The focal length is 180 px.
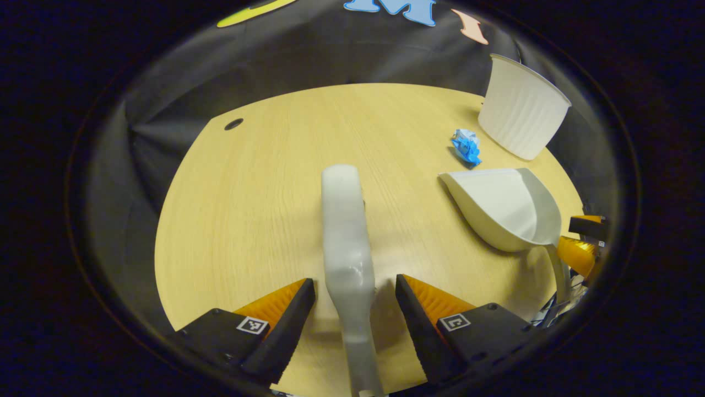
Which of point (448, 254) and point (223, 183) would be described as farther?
point (223, 183)

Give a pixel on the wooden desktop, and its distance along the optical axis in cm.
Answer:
(248, 209), 20.6 cm

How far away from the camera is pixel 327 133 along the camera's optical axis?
11.56 inches

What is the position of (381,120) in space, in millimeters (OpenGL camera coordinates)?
(61, 186, -322)

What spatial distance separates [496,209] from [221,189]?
426 mm

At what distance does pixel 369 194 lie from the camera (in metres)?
0.218

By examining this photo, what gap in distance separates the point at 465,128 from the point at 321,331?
49.8 cm

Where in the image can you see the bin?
[522, 107]

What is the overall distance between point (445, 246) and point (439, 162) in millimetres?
154

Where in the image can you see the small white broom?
[347,248]

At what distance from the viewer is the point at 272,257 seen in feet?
0.562

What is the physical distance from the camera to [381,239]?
0.602 feet

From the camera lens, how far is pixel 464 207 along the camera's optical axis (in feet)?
0.593

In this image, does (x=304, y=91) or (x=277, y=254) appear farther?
(x=304, y=91)

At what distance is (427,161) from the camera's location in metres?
0.253

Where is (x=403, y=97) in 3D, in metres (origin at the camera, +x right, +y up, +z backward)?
(0.146, 0.330, -0.402)

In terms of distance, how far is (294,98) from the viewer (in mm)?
409

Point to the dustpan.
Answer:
(504, 207)

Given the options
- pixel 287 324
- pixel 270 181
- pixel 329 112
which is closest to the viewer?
pixel 287 324

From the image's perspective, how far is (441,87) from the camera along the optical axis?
20.24 inches

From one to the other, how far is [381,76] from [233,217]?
0.635m
